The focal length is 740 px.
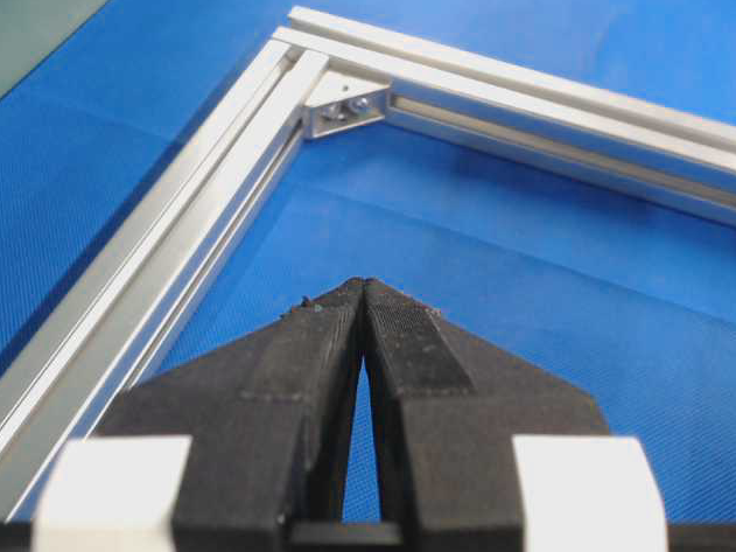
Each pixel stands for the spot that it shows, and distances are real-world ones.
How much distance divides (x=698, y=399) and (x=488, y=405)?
19.9cm

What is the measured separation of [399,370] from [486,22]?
1.039 ft

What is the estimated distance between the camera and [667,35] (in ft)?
1.217

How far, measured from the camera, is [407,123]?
30.8cm

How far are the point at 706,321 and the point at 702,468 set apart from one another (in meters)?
0.058

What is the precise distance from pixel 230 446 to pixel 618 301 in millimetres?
225

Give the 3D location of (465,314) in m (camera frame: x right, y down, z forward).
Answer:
(0.034, 0.013, 0.259)

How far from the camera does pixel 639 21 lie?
0.377 meters

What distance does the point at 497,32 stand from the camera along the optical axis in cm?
36.3

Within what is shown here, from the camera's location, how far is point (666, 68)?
0.354 m

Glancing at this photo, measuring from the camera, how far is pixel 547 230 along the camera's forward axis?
28.5 centimetres

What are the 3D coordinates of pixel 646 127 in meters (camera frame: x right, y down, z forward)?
(0.106, -0.057, 0.284)

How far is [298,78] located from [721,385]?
190 mm

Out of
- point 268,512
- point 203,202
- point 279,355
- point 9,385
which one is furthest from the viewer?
point 203,202

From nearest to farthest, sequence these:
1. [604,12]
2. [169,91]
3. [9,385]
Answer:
1. [9,385]
2. [169,91]
3. [604,12]

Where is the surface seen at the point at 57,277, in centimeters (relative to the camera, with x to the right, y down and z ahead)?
(-10.8, 0.0, 25.6)

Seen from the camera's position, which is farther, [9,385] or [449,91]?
[449,91]

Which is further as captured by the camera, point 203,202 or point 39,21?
point 39,21

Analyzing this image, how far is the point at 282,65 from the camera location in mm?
304

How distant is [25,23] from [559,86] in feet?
0.783

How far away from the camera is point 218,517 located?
0.197 ft

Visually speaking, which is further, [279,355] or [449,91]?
[449,91]

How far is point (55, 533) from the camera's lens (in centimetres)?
6.0
